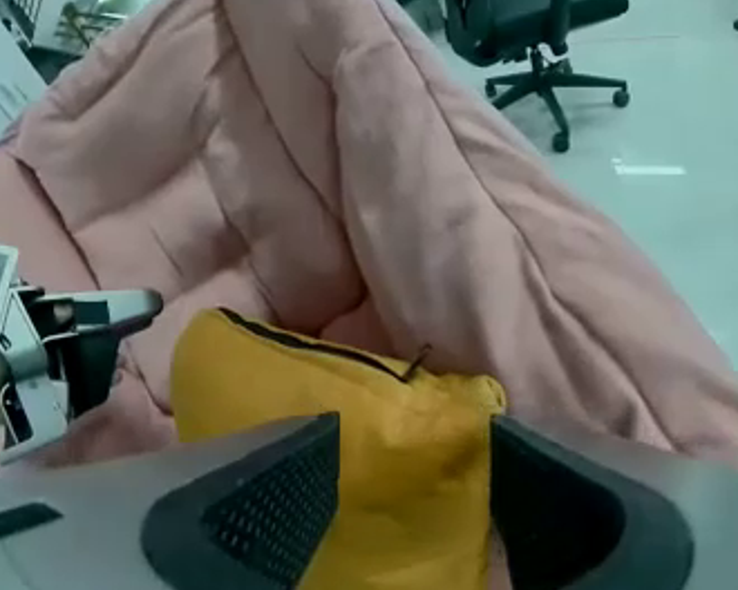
distance from camera to pixel 472,220?
Answer:
0.158 meters
Which one is more distant from the lens: pixel 130,231 or pixel 430,148?
Answer:
pixel 130,231
Work out whether pixel 654,23 or pixel 108,215 is the more distant one.
Answer:
pixel 654,23
Using depth, how far is pixel 430,148 from pixel 533,110?
Answer:
1.379 meters
